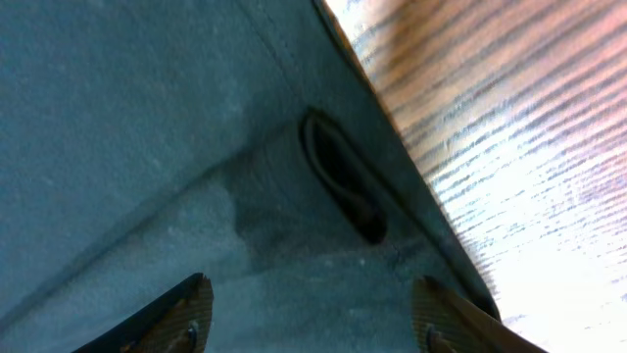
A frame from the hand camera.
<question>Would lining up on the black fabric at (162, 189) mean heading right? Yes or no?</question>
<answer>no</answer>
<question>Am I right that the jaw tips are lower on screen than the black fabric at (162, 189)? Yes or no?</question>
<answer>yes</answer>
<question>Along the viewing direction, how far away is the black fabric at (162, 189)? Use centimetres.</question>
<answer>around 13.2 cm</answer>
